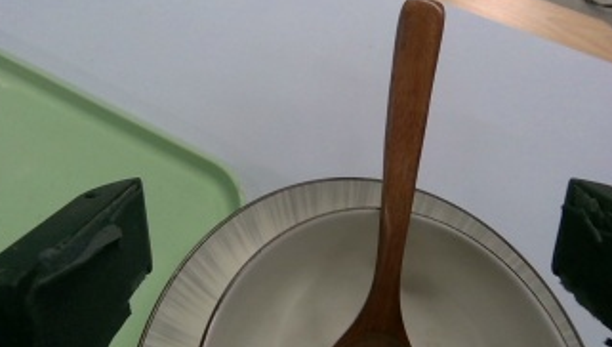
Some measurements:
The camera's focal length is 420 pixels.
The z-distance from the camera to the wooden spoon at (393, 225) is 0.142m.
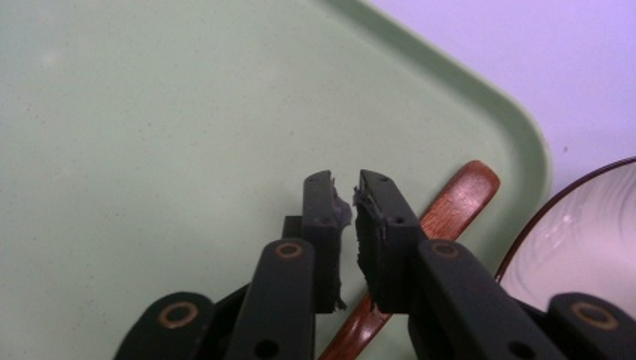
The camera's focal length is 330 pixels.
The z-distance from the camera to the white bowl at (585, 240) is 0.122m.
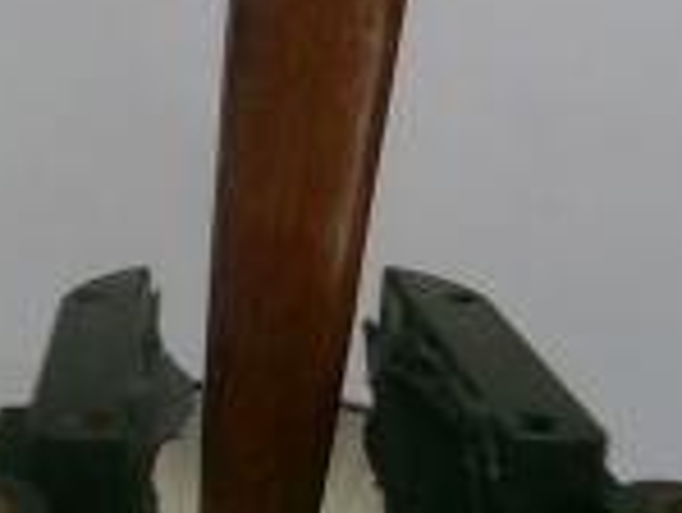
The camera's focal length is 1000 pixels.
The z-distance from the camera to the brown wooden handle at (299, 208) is 0.077m.
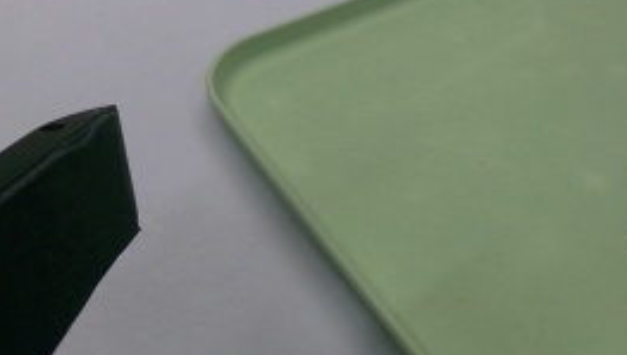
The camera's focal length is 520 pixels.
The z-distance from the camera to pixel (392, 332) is 0.152m.
